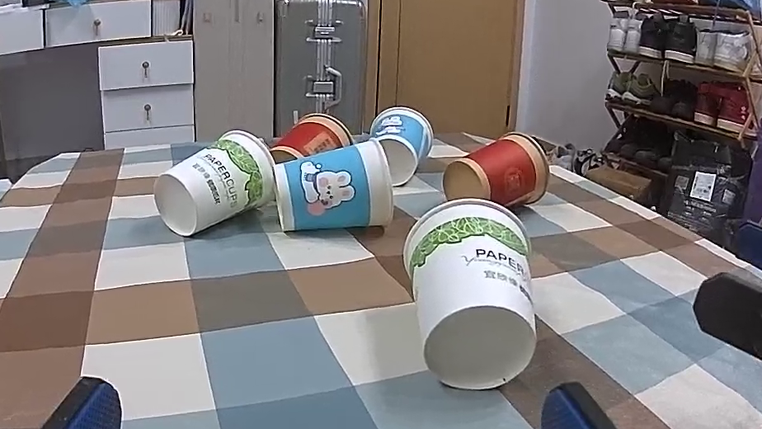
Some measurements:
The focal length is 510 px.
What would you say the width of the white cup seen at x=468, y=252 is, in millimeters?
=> about 55 mm
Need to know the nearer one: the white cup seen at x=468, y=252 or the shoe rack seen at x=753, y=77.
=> the white cup
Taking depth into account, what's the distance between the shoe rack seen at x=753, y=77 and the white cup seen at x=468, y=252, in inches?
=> about 68.9 in
